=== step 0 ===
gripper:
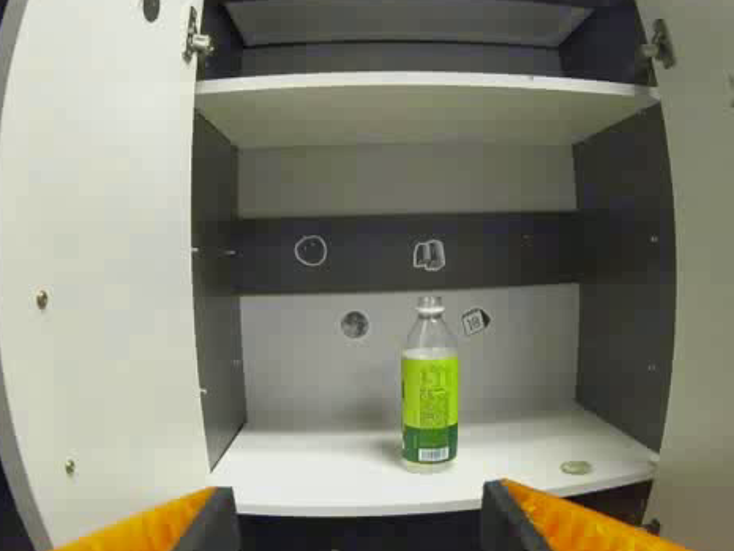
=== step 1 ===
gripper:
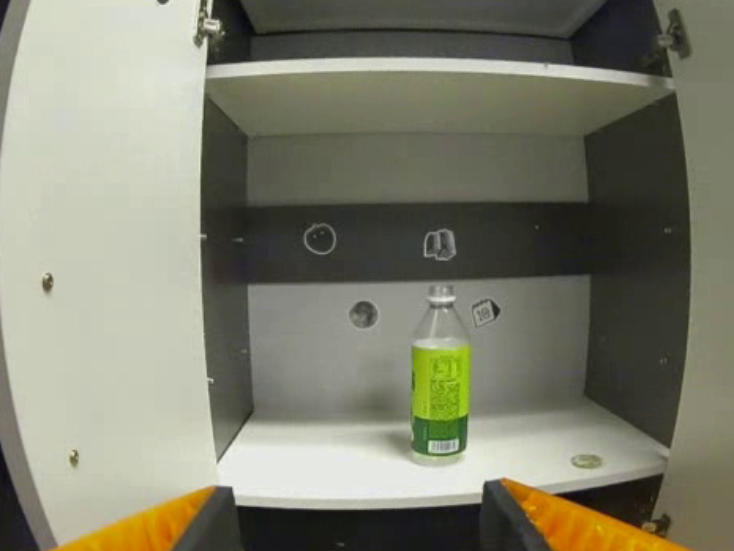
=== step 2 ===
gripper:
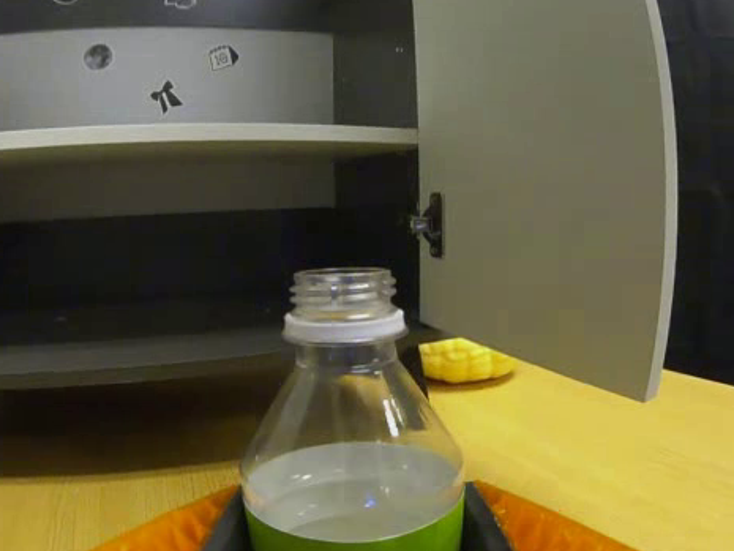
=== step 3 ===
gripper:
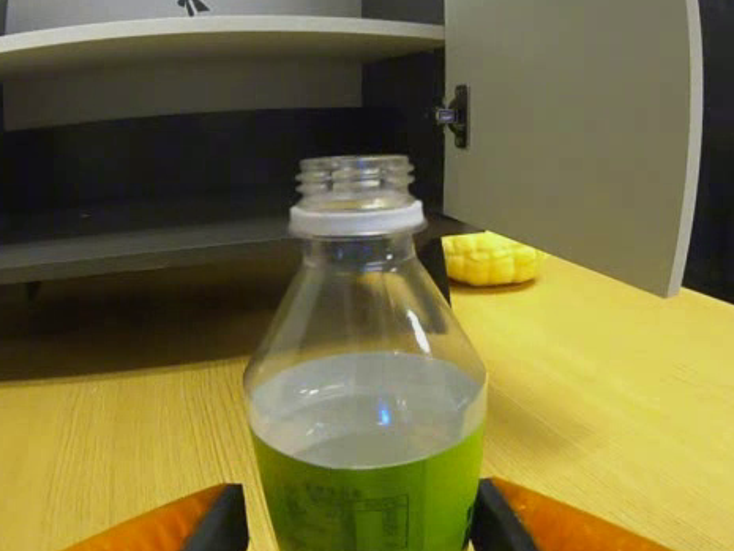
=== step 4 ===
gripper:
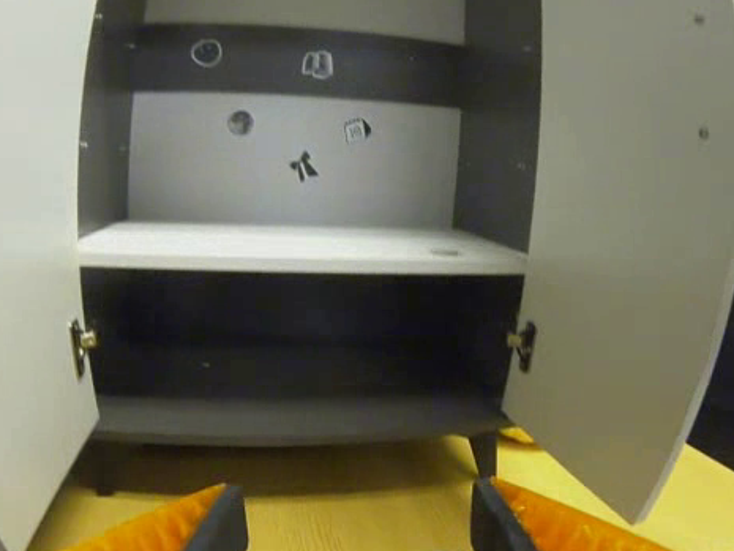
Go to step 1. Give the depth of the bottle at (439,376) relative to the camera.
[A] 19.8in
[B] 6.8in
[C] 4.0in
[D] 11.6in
[A]
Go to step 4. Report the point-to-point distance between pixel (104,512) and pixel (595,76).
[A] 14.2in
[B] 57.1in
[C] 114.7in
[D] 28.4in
[D]
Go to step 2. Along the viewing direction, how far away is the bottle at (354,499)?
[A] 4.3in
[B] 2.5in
[A]
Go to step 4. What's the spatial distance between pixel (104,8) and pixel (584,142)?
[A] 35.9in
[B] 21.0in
[B]
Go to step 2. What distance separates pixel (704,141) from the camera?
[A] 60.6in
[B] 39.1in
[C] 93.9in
[B]
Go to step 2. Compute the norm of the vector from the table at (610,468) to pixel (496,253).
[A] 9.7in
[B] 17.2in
[A]
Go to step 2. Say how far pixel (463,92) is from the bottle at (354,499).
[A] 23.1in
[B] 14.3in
[B]
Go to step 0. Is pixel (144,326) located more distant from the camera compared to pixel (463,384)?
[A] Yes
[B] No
[B]
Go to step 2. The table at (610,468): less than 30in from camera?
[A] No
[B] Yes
[B]
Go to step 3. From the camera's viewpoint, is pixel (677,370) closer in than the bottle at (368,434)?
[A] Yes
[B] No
[B]
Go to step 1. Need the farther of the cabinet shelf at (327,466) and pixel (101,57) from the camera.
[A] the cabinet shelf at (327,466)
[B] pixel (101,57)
[A]
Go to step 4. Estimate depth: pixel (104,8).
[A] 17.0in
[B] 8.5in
[A]
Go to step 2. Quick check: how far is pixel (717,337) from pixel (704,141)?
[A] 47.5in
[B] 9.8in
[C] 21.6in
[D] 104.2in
[C]
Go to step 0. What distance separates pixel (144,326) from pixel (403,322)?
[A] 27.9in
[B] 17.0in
[B]
